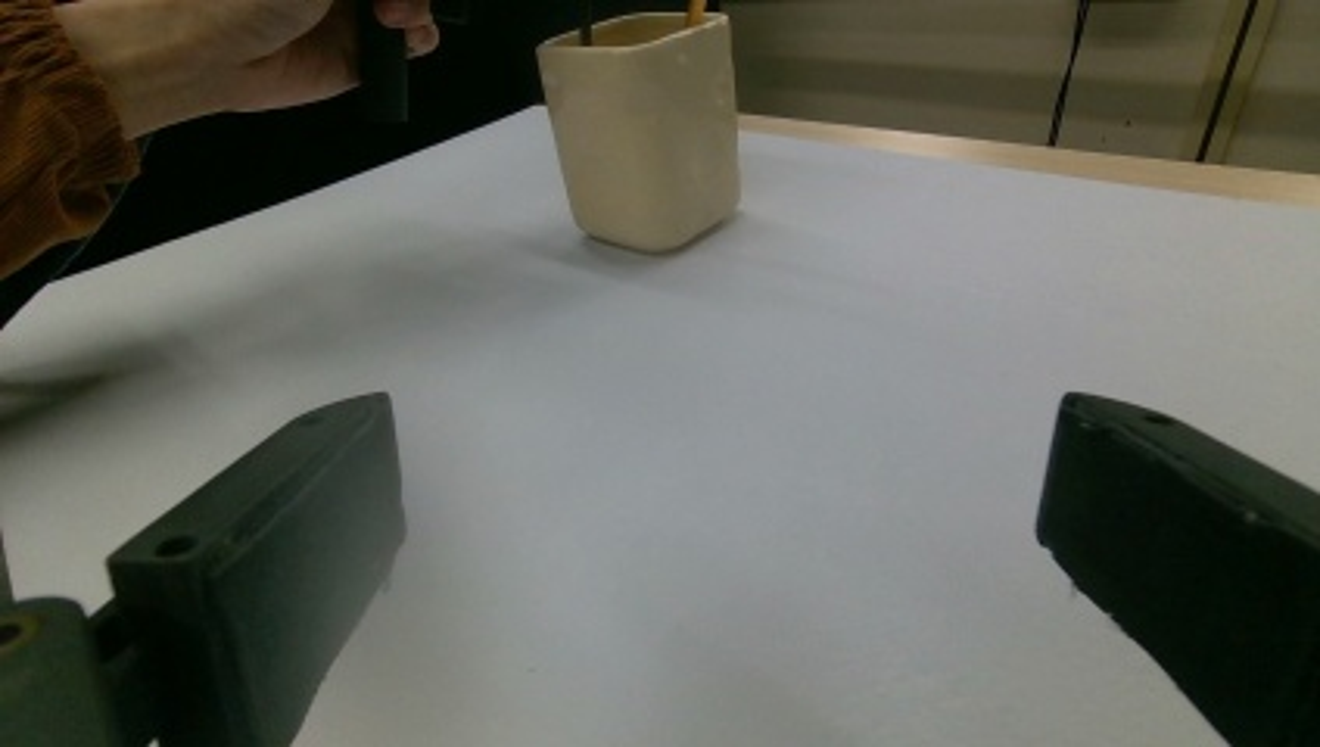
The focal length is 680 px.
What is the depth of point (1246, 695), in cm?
6.6
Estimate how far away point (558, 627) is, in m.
0.195
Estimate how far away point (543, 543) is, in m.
0.222
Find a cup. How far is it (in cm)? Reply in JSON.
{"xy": [645, 132], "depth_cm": 33.3}
